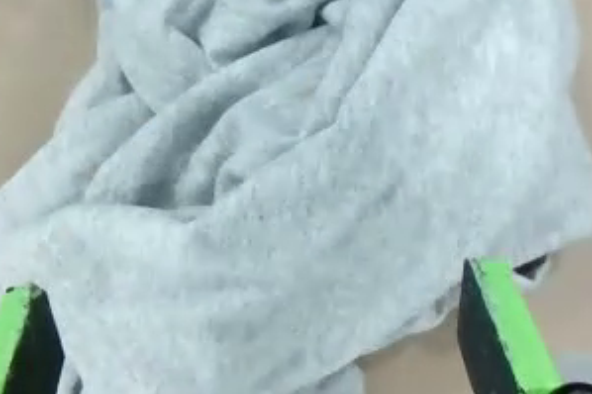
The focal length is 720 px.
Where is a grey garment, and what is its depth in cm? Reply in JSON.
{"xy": [292, 210], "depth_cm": 17.4}
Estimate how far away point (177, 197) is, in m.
0.22
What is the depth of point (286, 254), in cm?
17.5
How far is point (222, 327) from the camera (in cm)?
18.1
